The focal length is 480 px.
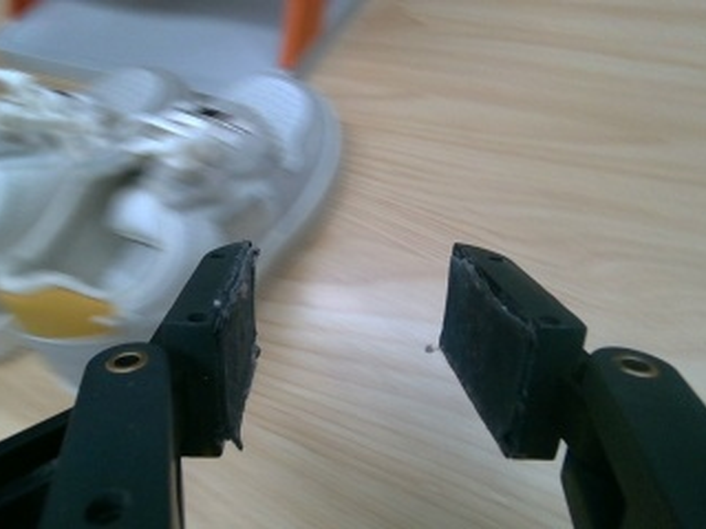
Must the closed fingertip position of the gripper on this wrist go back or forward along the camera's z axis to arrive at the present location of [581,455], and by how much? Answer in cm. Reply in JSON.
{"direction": "back", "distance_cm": 4.0}

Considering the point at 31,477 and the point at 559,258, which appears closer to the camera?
the point at 31,477

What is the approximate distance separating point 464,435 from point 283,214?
105 millimetres

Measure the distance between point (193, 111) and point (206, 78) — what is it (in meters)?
0.110

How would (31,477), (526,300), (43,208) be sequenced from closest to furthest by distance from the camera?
(31,477) < (526,300) < (43,208)

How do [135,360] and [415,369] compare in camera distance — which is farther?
[415,369]

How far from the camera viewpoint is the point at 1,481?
0.193ft

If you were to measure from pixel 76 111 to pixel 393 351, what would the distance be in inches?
5.83

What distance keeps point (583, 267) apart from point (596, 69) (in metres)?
0.121

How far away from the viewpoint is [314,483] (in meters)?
0.153

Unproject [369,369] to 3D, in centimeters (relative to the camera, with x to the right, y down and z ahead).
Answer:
(0.5, 3.7, 17.2)

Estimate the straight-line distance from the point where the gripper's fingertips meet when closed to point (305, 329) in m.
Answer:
0.075

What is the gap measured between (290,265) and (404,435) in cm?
8.1

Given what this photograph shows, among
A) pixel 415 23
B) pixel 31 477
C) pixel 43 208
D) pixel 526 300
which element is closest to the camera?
pixel 31 477

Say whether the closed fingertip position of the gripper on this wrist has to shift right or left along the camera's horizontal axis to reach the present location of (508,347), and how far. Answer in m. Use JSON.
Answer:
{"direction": "right", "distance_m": 0.027}

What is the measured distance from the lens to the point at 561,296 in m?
0.182

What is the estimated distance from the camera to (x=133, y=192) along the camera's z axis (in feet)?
0.524

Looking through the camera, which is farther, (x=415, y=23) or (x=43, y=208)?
(x=415, y=23)

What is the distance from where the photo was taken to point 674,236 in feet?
0.630

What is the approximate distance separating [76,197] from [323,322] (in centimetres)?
10.2

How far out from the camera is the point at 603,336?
0.566ft

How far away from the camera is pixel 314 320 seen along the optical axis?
7.27 inches

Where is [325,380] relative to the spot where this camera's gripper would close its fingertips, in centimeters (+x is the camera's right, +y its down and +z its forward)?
(-0.9, 3.5, 5.9)

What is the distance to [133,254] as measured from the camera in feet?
0.532

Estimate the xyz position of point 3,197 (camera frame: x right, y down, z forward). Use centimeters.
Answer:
(-12.2, -2.4, 15.7)

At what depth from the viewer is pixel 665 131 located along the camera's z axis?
8.73 inches

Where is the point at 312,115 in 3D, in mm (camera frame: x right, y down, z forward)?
(-18, -63, 204)
